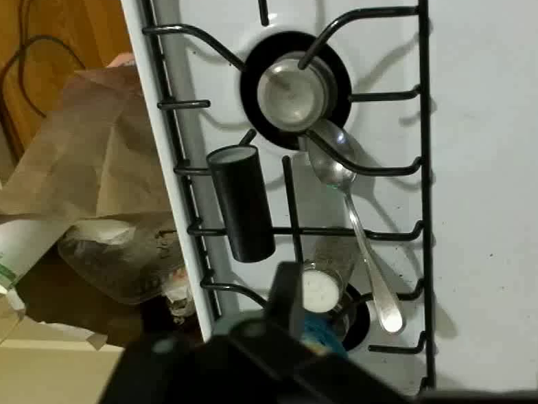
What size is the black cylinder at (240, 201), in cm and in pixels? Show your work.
Real size ≈ 9.8 cm
Endpoints: (230, 146), (253, 262)
Apparent size = √((253 − 230)² + (262 − 146)²) = 118 px
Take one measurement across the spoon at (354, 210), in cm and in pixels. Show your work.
Real size ≈ 19.2 cm
Endpoints: (322, 119), (398, 331)
Apparent size = √((398 − 322)² + (331 − 119)²) = 225 px
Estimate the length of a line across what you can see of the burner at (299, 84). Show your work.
Real size ≈ 9.8 cm
Endpoints: (246, 112), (342, 62)
Apparent size = √((342 − 246)² + (112 − 62)²) = 108 px
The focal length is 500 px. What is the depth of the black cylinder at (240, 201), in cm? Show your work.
Distance from the camera = focal length × real size / apparent size = 500 × 9.8 / 118 = 41.5 cm
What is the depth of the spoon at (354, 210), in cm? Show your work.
Distance from the camera = focal length × real size / apparent size = 500 × 19.2 / 225 = 42.7 cm
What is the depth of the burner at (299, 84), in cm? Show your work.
Distance from the camera = focal length × real size / apparent size = 500 × 9.8 / 108 = 45.4 cm
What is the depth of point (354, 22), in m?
0.401
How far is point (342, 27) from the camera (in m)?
0.406
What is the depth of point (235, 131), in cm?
46.8
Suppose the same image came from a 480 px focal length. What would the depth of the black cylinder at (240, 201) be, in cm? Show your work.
Distance from the camera = focal length × real size / apparent size = 480 × 9.8 / 118 = 39.9 cm
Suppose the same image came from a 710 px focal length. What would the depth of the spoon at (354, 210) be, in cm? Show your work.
Distance from the camera = focal length × real size / apparent size = 710 × 19.2 / 225 = 60.6 cm
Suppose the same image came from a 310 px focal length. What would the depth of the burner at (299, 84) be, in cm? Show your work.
Distance from the camera = focal length × real size / apparent size = 310 × 9.8 / 108 = 28.1 cm
